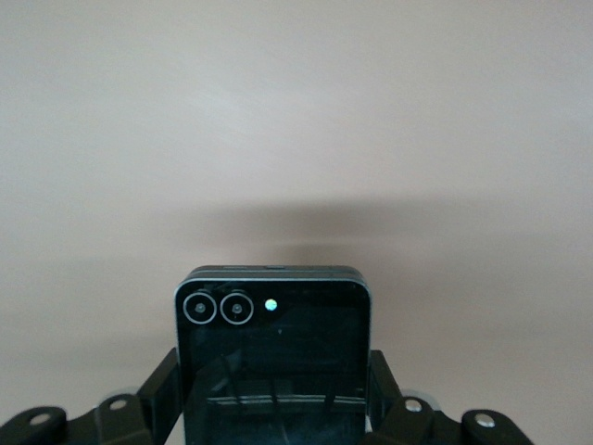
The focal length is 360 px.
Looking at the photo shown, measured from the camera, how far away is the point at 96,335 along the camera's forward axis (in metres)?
0.280

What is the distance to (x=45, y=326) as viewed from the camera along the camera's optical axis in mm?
277

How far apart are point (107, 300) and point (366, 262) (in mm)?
202

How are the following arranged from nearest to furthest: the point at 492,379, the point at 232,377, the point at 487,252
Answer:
the point at 232,377, the point at 487,252, the point at 492,379

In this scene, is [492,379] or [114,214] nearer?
[114,214]

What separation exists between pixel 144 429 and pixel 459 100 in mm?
270

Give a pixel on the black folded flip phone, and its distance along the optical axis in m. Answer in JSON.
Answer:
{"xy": [273, 356], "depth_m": 0.130}

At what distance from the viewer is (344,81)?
25.3 centimetres

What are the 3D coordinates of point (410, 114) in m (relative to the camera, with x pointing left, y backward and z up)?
(-0.080, -0.259, 0.081)

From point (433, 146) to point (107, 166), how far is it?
9.36 inches

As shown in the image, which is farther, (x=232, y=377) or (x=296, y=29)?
(x=296, y=29)

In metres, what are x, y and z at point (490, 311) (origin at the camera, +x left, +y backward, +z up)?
(-0.155, -0.289, -0.069)

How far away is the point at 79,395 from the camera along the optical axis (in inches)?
11.34

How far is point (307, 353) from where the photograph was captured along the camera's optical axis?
0.130 meters

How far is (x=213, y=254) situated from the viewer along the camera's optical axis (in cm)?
27.2

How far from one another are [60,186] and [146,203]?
6.2 cm

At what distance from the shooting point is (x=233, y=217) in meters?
0.268

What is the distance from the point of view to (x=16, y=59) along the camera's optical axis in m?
0.242
